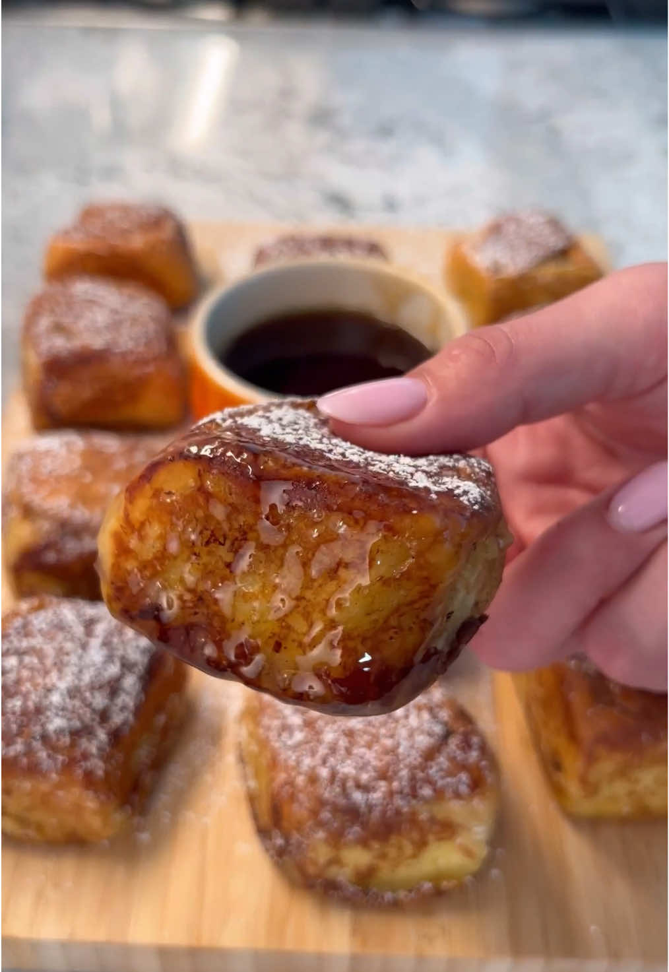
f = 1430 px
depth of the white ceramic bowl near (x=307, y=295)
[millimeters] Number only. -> 430
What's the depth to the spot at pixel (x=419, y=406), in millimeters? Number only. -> 298
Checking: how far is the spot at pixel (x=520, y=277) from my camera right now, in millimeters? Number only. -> 464
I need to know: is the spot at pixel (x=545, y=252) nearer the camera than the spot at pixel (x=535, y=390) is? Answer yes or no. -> no
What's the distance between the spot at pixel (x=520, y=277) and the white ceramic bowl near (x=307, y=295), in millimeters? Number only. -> 77
